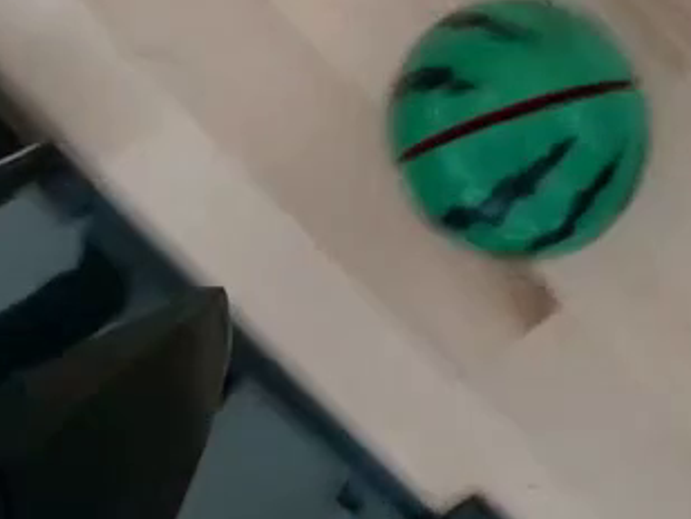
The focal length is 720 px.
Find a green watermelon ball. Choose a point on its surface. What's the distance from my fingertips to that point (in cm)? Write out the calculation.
Where the fingertips would meet: at (493, 314), depth: about 10.9 cm
Green watermelon ball: at (519, 124), depth: about 14.3 cm
Forward = object depth - fingertip depth = 14.3 - 10.9 = 3.4 cm
Right of the fingertips: about 0.9 cm
Down from the fingertips: about -3.2 cm
Total distance = sqrt(forward^2 + right^2 + down^2) = sqrt(3.4^2 + 0.9^2 + (-3.2)^2) = 4.8 cm
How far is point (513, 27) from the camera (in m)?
0.150
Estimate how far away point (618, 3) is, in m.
0.186
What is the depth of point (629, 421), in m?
0.227
